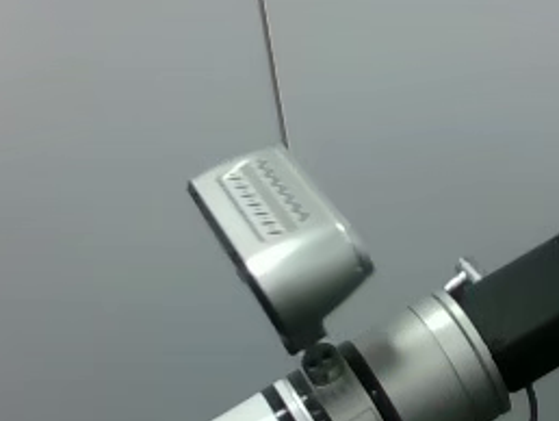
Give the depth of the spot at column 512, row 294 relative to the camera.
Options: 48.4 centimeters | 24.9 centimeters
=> 48.4 centimeters
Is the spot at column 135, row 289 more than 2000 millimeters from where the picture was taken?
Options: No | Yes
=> No
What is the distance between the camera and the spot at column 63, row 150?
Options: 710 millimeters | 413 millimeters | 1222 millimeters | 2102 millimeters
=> 710 millimeters
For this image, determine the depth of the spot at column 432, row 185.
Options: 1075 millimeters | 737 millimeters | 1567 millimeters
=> 737 millimeters
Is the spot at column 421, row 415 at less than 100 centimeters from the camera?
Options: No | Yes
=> Yes
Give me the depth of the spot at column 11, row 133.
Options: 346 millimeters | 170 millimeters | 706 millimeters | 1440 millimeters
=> 706 millimeters
